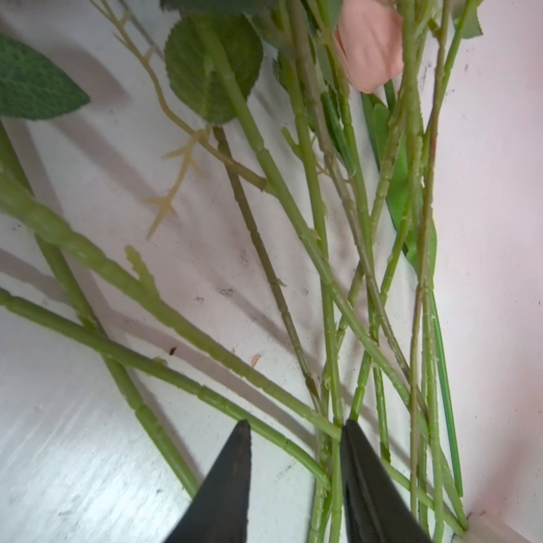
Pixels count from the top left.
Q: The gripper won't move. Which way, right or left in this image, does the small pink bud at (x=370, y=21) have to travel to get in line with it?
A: left
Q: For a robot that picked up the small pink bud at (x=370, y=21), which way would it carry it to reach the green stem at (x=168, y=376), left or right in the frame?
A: left
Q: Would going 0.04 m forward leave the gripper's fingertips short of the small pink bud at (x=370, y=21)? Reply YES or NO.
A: YES
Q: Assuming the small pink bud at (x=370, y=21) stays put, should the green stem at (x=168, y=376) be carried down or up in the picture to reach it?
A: up
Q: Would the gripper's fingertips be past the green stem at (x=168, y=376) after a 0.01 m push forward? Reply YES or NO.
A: NO
